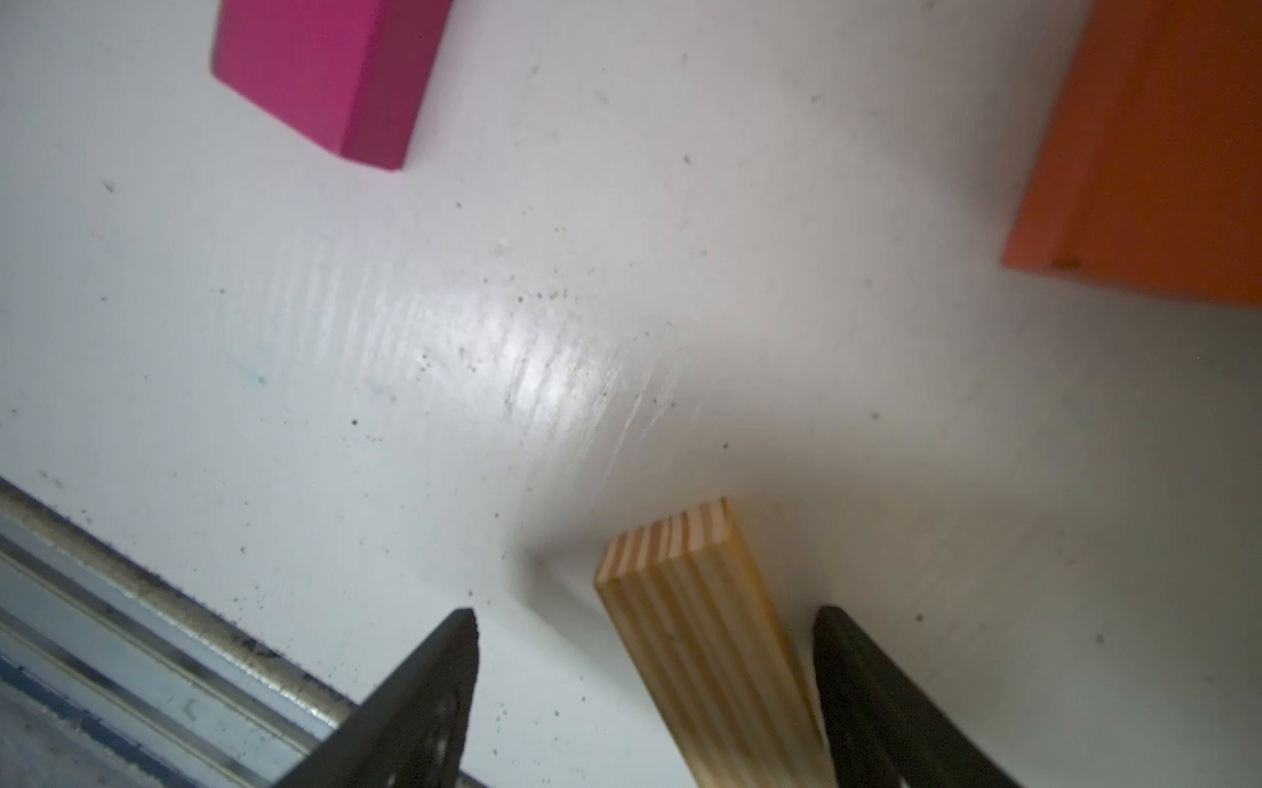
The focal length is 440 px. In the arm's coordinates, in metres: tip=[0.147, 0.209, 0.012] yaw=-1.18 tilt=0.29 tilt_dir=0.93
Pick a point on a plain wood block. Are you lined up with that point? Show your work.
Plain wood block: pixel (710, 634)
Where the gripper would land: (644, 637)
Offset right in the picture ~ 0.014 m
Offset up in the picture ~ 0.007 m
Picture right, in the arm's axes = (cos(yaw), sin(yaw)) = (cos(-1.18), sin(-1.18)) = (0.381, -0.925)
Picture up, in the arm's axes = (-sin(yaw), cos(yaw)) = (0.925, 0.381)
Move = offset right * picture right + offset up * picture up = 0.014 * (0.381, -0.925) + 0.007 * (0.925, 0.381) = (0.012, -0.010) m
New position = tip + move = (0.147, 0.209) + (0.012, -0.010) = (0.159, 0.199) m
Length of the move = sqrt(0.012**2 + (-0.010)**2) = 0.016 m
Lined up (within 0.02 m)? 0.016 < 0.02, so yes
